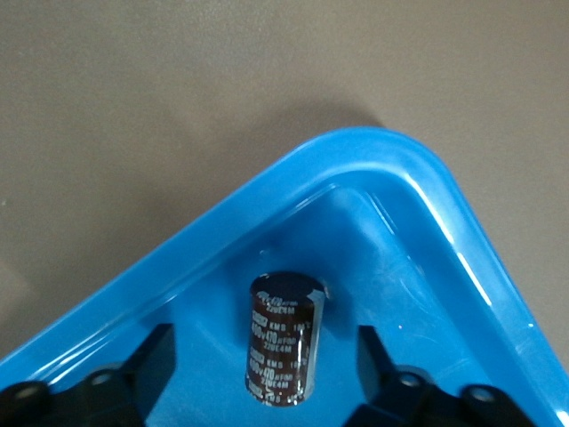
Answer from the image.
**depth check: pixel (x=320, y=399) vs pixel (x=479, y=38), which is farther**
pixel (x=320, y=399)

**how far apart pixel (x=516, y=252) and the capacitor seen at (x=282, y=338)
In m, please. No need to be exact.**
0.11 m

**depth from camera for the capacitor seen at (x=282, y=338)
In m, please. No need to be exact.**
0.13 m

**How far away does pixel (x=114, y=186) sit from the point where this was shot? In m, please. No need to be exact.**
0.14 m

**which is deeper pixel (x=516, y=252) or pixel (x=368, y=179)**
pixel (x=516, y=252)

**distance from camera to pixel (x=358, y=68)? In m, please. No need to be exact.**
0.13 m

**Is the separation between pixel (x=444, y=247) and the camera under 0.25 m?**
yes

